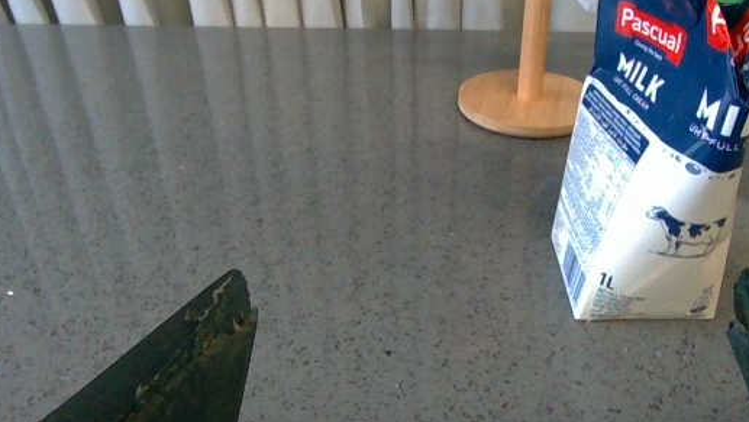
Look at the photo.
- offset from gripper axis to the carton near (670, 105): Right 9 cm, then down 3 cm
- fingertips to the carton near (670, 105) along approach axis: 14 cm
